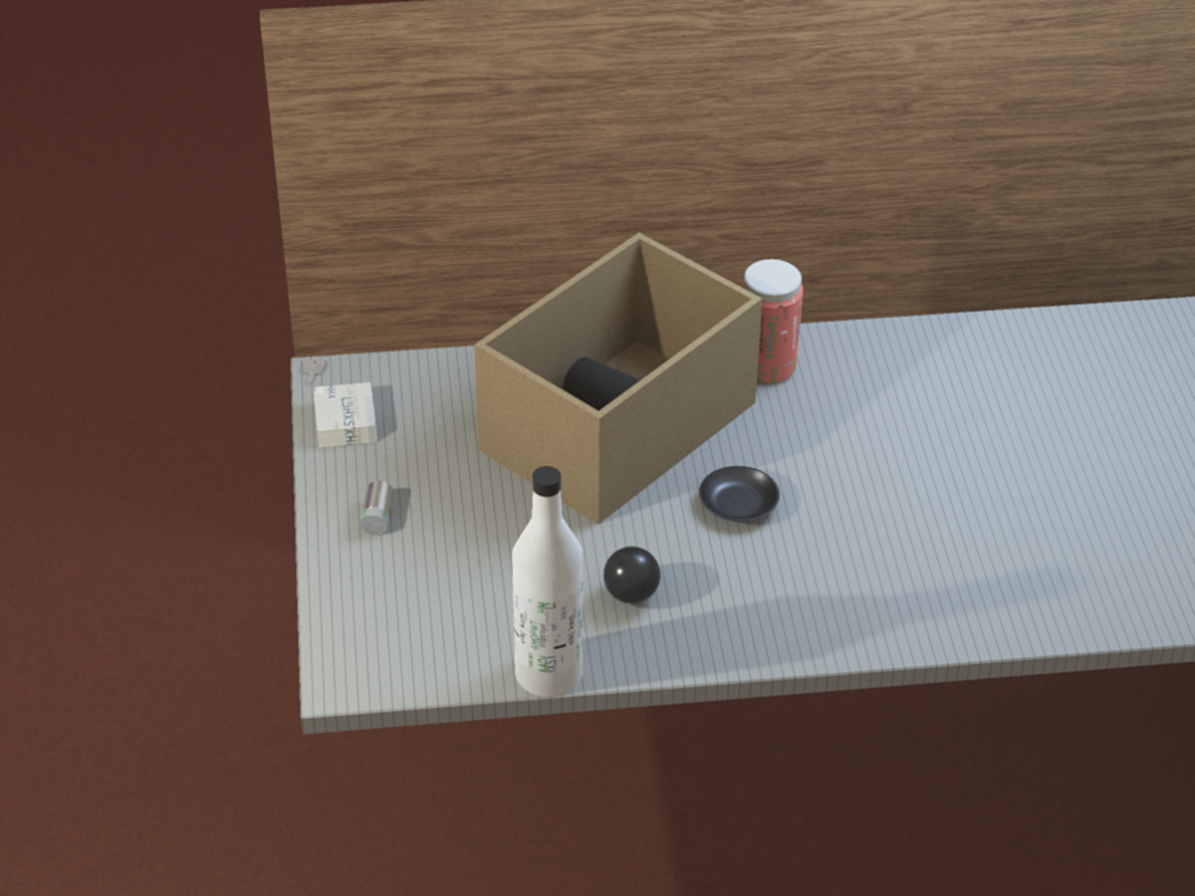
Which is at a greater distance from the camera, the bottle located at column 548, row 594 or the key located at column 313, row 368?
The key
What's the length of the vector from the bottle located at column 548, row 594 to the spot at column 614, row 516?
34cm
Depth to the bowl located at column 739, row 493, please.
291cm
i need the depth for the ball located at column 631, row 574
273cm
Between the spot at column 727, row 397 and the spot at column 945, row 226, which is at greater depth?
The spot at column 945, row 226
What depth would a depth sensor at the camera report for the spot at column 641, row 344?
312cm
